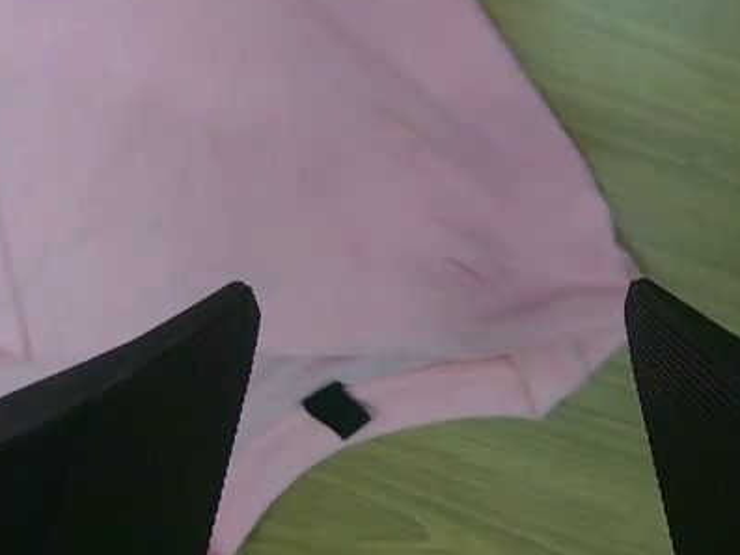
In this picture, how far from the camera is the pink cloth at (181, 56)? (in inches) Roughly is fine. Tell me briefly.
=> It's roughly 9 inches from the lens.
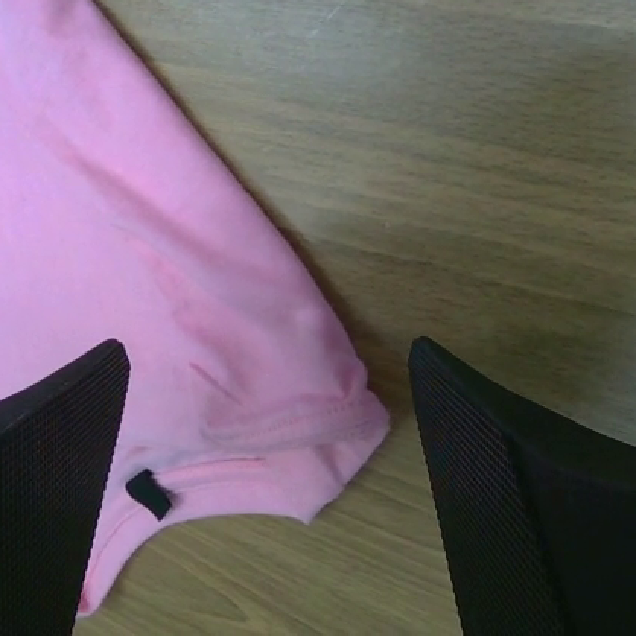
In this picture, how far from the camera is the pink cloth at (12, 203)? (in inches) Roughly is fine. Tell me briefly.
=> It's roughly 9 inches from the lens.
